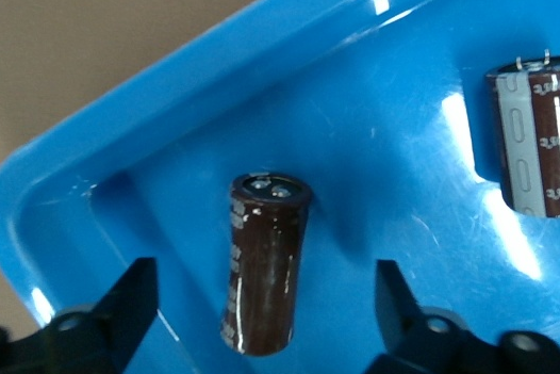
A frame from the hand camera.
- I need the length of the upright capacitor located at (265, 262). Measure in mm.
- Best guess, 66mm.
- Would the upright capacitor located at (265, 262) go between two walls 51mm apart?
- yes
- Tell me the distance between the camera and the upright capacitor located at (265, 262). Measure in mm.
- Estimated at 137mm.
